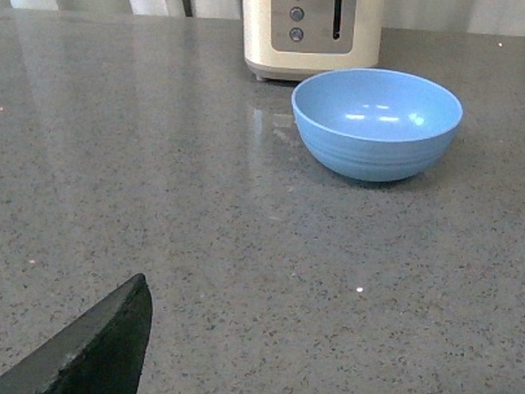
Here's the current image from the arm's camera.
How far forward of the tool tip is the blue bowl at (375,125), along the tool axis (centimeters)? Round it. Return JSON.
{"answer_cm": 35}
Is the blue bowl at (375,125) left or right of the robot hand? Return JSON.
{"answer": "right"}
